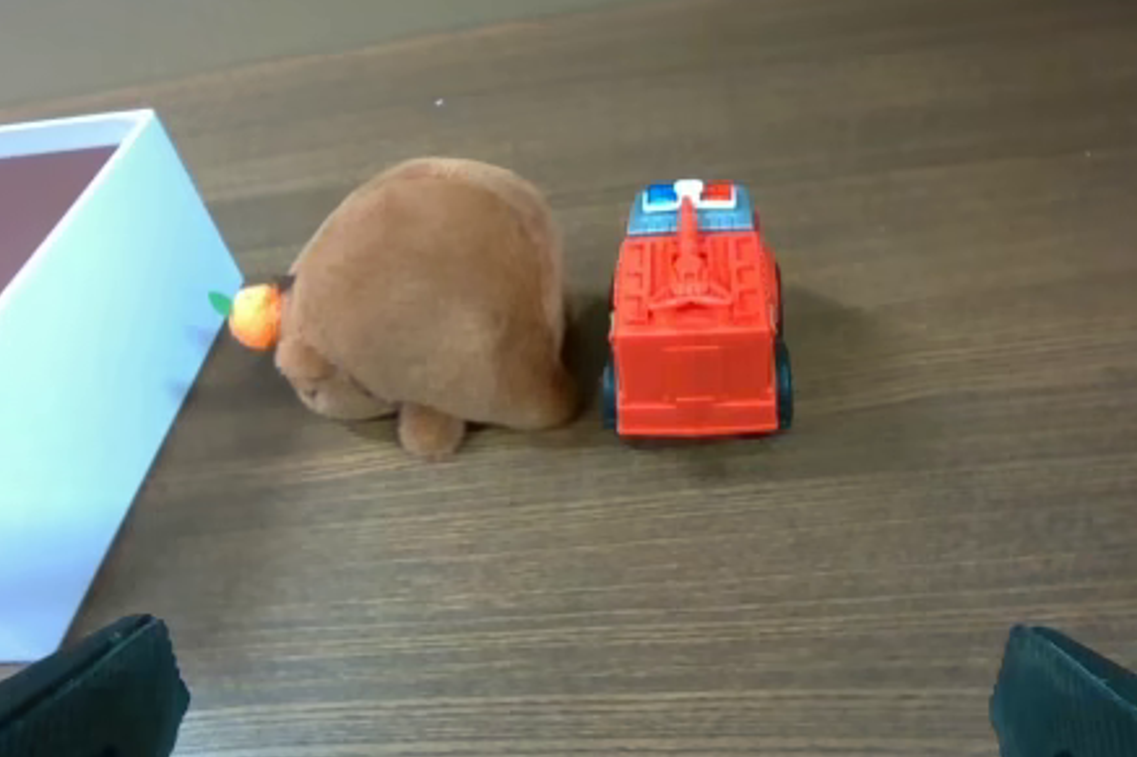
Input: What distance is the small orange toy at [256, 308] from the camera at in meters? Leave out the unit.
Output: 0.311
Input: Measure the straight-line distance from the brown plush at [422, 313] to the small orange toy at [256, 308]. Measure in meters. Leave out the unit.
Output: 0.081
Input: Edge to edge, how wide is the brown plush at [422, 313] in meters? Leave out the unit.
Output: 0.097
